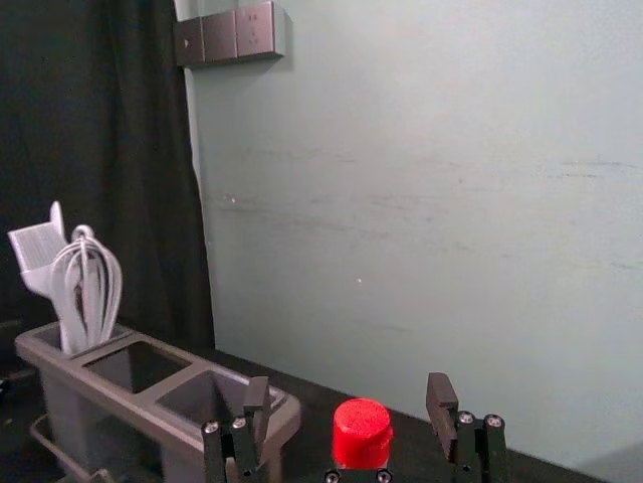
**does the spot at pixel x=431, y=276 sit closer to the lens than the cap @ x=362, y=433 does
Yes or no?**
No.

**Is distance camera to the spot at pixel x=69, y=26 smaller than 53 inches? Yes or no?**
Yes.

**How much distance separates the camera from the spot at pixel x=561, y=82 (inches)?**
Roughly 22.2 inches.

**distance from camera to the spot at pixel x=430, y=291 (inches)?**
Roughly 28.8 inches.

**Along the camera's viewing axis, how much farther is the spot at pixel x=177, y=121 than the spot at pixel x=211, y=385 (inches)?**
Roughly 24.5 inches.

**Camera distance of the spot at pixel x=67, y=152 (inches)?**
Roughly 30.7 inches.

